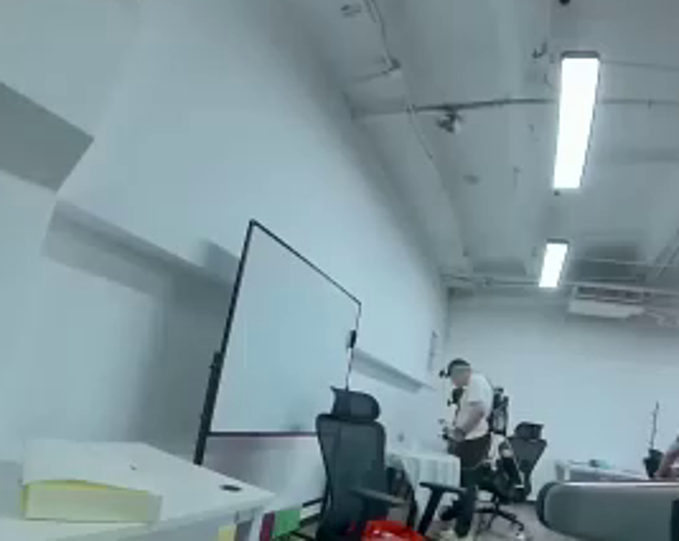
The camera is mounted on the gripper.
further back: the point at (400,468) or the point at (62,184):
The point at (400,468)
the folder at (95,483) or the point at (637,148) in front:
The folder at (95,483)
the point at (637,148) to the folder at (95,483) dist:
3.85 m
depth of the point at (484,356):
5.04 m
